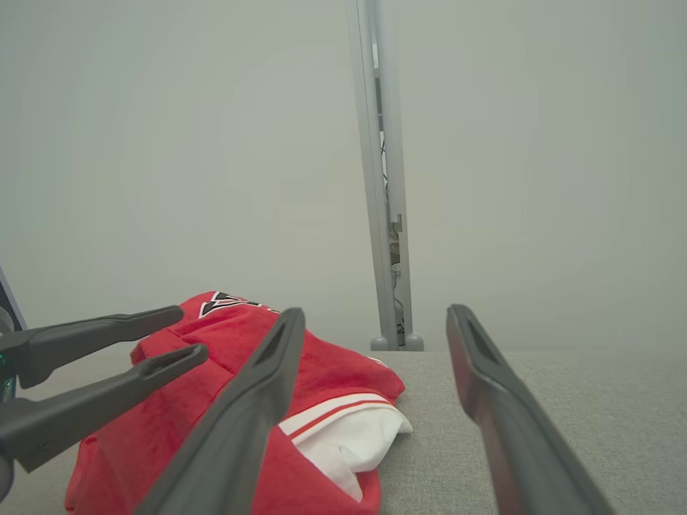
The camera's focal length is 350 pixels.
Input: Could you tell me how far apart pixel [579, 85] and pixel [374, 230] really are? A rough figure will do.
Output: 16in
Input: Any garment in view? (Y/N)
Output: Y
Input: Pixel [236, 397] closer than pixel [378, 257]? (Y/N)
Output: Y
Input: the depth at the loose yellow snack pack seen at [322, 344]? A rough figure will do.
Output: I can't find the loose yellow snack pack in this picture.
